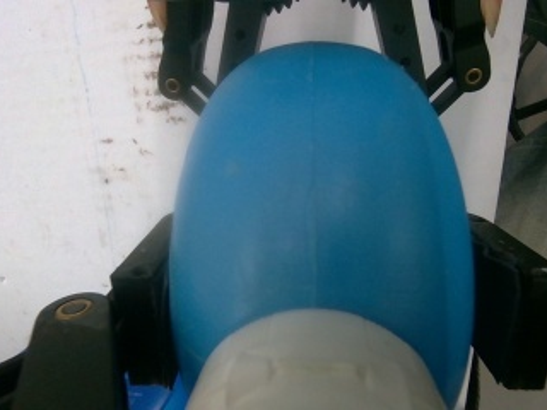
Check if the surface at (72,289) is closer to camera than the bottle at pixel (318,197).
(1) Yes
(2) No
2
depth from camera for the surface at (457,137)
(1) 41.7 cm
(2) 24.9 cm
2
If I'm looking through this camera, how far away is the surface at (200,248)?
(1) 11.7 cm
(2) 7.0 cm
2
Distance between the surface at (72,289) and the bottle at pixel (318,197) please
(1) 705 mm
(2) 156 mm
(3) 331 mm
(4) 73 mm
3
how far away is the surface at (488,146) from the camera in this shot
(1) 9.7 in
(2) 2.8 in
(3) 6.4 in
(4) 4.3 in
1
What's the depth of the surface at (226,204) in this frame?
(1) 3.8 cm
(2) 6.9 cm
2
